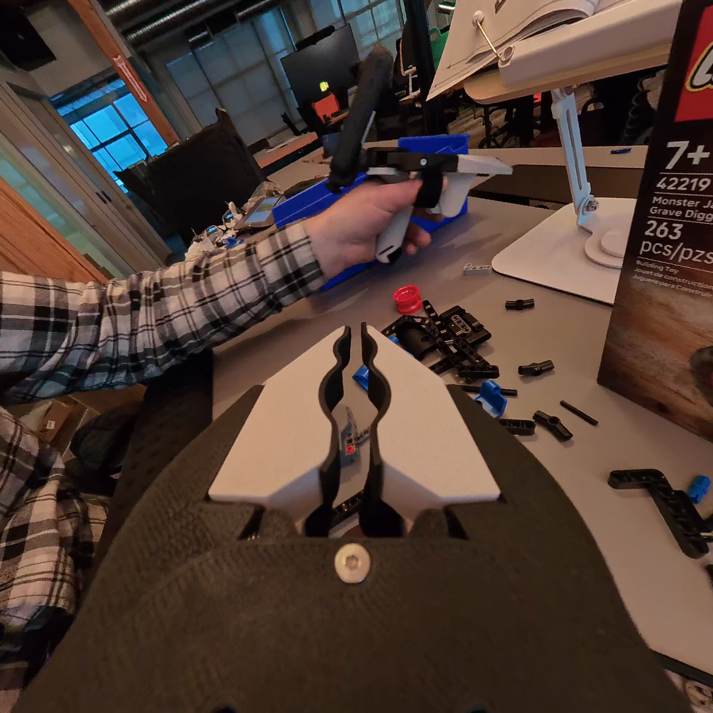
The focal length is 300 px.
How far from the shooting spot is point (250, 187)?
1.047m

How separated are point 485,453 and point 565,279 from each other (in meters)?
0.292

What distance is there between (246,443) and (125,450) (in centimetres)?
61.1

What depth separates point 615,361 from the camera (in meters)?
0.189

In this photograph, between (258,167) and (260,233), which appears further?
(258,167)

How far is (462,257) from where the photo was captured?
39.2 cm

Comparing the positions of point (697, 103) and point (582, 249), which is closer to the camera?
point (697, 103)

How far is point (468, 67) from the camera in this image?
285 mm

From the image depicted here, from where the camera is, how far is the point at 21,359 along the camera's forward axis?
0.302m

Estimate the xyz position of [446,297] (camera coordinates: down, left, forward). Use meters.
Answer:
(-0.068, -0.104, 0.344)

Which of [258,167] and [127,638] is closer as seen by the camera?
[127,638]

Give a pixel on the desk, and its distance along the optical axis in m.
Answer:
(602, 508), 0.163 m

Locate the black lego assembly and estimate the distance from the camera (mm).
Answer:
(443, 339), 292 mm

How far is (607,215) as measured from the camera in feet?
1.075

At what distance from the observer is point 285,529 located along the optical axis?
2.24 inches

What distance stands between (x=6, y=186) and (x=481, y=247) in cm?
84.6

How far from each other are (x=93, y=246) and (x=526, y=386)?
4832 millimetres

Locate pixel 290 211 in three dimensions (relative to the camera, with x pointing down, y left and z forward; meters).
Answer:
(-0.274, 0.124, 0.567)

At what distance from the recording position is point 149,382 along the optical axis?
0.427 meters
